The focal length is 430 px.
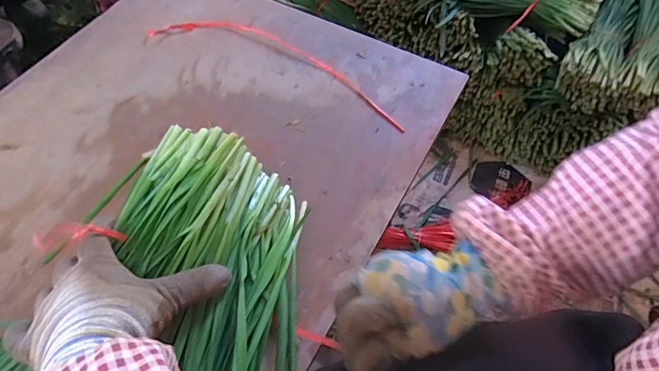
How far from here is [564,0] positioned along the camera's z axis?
0.789 m

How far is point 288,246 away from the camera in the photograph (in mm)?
385

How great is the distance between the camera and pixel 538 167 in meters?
0.896

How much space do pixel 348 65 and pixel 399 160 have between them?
0.498 ft

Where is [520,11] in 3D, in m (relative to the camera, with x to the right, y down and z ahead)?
(0.369, -0.336, 0.828)

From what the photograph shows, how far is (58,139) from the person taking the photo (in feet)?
1.549

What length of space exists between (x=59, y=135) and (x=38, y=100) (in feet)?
0.205

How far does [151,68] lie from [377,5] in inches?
20.81

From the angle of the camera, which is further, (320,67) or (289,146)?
(320,67)

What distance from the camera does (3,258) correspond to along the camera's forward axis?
0.402m

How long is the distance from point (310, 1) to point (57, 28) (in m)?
0.683

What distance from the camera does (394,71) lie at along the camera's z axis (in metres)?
0.532

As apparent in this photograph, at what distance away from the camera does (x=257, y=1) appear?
0.594m

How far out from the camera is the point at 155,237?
326 millimetres

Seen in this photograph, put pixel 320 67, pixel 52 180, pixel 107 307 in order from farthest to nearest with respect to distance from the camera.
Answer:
pixel 320 67 > pixel 52 180 > pixel 107 307

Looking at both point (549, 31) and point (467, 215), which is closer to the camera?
point (467, 215)

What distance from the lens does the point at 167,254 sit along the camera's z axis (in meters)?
0.326

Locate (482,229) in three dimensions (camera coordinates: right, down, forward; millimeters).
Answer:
(110, 32, 310)

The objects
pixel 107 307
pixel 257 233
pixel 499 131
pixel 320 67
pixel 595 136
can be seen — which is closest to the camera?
pixel 107 307

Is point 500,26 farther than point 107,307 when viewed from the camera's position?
Yes

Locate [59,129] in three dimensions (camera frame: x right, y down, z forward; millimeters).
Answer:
(-301, -62, 478)

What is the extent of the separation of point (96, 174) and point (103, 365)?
11.38 inches

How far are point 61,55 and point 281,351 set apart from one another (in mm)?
456
